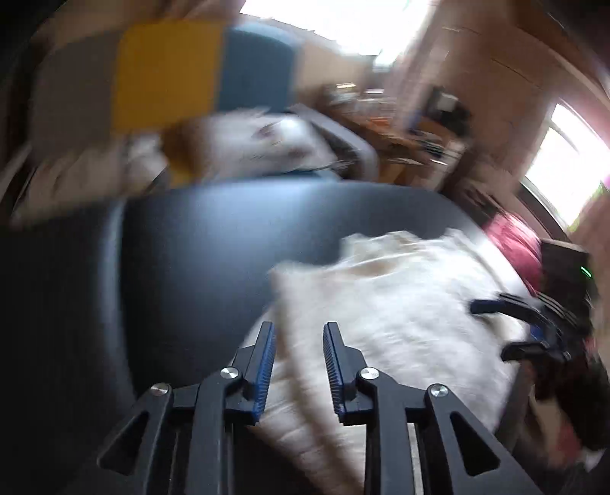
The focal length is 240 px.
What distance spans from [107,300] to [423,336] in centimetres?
29.6

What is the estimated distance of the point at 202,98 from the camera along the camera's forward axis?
24.87 inches

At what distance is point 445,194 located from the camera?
2.266 m

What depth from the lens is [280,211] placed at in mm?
305

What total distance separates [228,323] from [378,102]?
4.978 ft

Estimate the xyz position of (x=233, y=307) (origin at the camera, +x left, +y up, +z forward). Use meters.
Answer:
(0.058, -0.037, 0.195)

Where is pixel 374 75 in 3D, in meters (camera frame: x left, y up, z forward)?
(-0.532, 1.376, 1.212)

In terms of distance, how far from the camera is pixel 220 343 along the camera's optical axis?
0.560 ft

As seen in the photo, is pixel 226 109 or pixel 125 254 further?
pixel 226 109

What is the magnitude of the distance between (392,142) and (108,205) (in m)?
1.252

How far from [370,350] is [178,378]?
15.0 centimetres

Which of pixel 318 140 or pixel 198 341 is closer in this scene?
pixel 198 341

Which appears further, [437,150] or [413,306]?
[437,150]

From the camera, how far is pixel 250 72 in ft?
2.186

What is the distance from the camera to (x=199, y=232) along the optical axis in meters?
0.238

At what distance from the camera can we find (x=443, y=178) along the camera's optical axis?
6.955ft

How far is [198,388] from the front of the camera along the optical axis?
0.069 m

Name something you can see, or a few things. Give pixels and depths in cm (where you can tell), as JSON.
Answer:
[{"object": "red cloth", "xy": [514, 244]}, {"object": "bare dark tabletop", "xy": [209, 247], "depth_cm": 23.0}]
